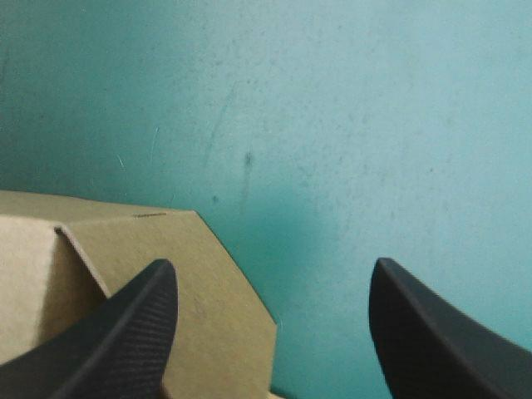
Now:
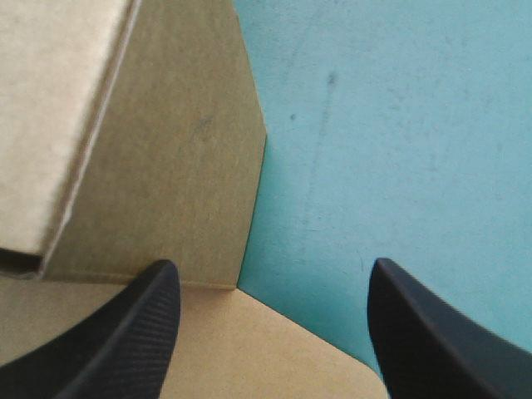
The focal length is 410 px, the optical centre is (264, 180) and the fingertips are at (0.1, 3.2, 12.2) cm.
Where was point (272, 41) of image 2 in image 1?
[190, 124]
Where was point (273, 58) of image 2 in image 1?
[194, 141]
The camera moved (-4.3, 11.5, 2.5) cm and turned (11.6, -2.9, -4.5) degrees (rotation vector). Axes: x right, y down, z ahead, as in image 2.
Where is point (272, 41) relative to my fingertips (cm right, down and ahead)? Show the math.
Match in image 1: (190, 124)
Lens distortion: small
Without the rotation = (190, 124) rotated by (-11.6, 2.9, 4.5) degrees = (213, 203)
Shift in y = 203 - 41 = 162 px
Pixels from centre = 203 - 180 = 23 px
Depth = (focal length × move down - pixels from centre × move ahead) / shift = (410 × 11.5 - 23 × 2.5) / 162 = (4715 - 57.5) / 162 = 4657.5 / 162 = 28.8 cm
Right of the camera = (x - centre x) × depth / focal length = (272 - 264) × 28.8 / 410 = 0.6 cm
Down from the camera = (y - centre y) × depth / focal length = (41 - 180) × 28.8 / 410 = -9.8 cm
From the fingertips = (right, down, depth) - fingertips = (0.6, -9.8, 28.8) - (0.1, 3.2, 12.2) = (0.5, -13.0, 16.6) cm
Between the fingers? no
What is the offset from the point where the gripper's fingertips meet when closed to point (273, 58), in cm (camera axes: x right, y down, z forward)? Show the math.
Match in image 1: (194, 141)
Lens distortion: small
Without the rotation = (194, 141) rotated by (-11.6, 2.9, 4.5) degrees = (215, 220)
Shift in y = 220 - 58 = 162 px
Pixels from centre = 220 - 180 = 40 px
Depth = (focal length × move down - pixels from centre × move ahead) / shift = (410 × 11.5 - 40 × 2.5) / 162 = (4715 - 100) / 162 = 4615 / 162 = 28.5 cm
Right of the camera = (x - centre x) × depth / focal length = (273 - 264) × 28.5 / 410 = 0.6 cm
Down from the camera = (y - centre y) × depth / focal length = (58 - 180) × 28.5 / 410 = -8.5 cm
From the fingertips = (right, down, depth) - fingertips = (0.6, -8.5, 28.5) - (0.1, 3.2, 12.2) = (0.5, -11.7, 16.3) cm
Between the fingers? no
